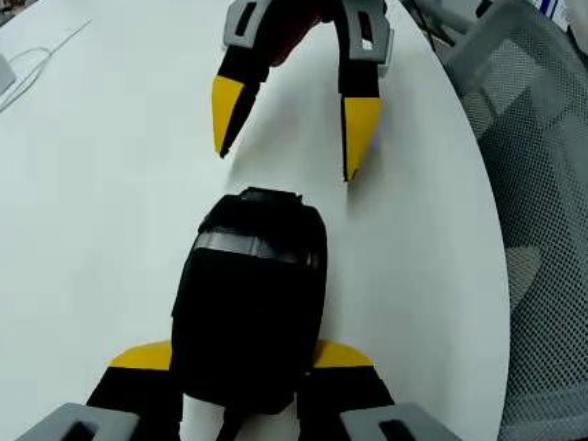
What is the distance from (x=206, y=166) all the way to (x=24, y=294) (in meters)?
0.172

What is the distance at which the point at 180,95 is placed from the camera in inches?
9.42

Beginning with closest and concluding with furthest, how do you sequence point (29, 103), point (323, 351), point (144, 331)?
point (323, 351) < point (144, 331) < point (29, 103)

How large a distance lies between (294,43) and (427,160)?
5.73 inches

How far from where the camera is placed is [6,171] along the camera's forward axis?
0.178 m

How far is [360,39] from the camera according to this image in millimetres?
144

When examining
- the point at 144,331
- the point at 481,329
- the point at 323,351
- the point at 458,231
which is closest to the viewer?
the point at 323,351

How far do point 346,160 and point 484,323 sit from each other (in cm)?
15.7

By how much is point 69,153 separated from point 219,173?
14.6cm

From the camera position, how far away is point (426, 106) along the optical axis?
26.8 cm

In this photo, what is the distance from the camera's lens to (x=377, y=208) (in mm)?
201

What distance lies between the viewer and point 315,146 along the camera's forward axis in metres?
0.222

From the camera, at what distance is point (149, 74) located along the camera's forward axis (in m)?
0.255

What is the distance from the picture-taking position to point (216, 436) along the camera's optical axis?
0.119 m

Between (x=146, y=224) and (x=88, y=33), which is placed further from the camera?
(x=88, y=33)

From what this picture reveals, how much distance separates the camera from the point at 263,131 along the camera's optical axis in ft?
0.738

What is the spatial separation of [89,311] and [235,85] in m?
0.169

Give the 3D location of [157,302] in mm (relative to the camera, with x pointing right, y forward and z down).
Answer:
(-79, 154, 50)

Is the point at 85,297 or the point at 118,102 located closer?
the point at 85,297

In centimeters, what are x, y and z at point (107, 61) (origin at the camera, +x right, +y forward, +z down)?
(-22.7, 26.9, -20.2)

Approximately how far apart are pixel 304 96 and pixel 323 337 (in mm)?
203

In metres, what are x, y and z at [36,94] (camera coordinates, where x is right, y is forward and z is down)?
(-0.324, 0.235, -0.163)
